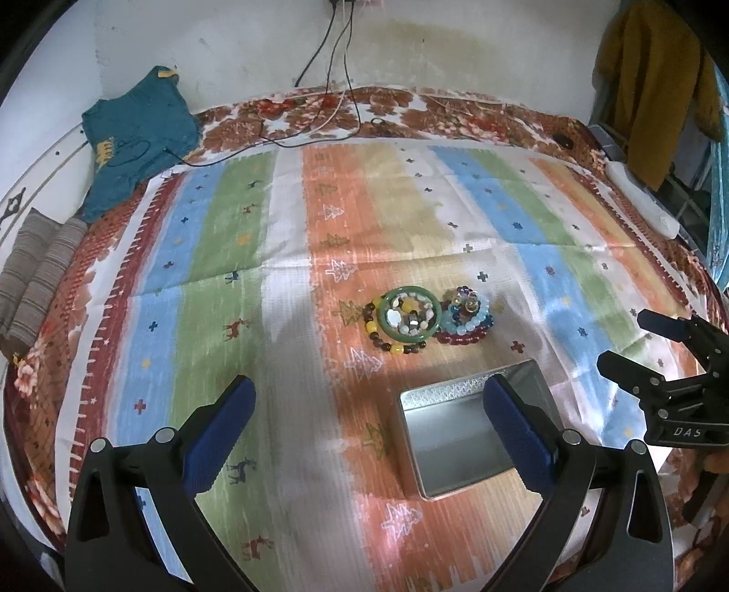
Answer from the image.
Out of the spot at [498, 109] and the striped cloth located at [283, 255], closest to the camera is the striped cloth located at [283, 255].
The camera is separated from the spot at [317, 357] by 287 mm.
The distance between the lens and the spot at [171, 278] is 340 mm.
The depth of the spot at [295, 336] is 300 mm.
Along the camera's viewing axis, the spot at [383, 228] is 421 mm out.
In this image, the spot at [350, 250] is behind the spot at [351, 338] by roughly 83 mm.
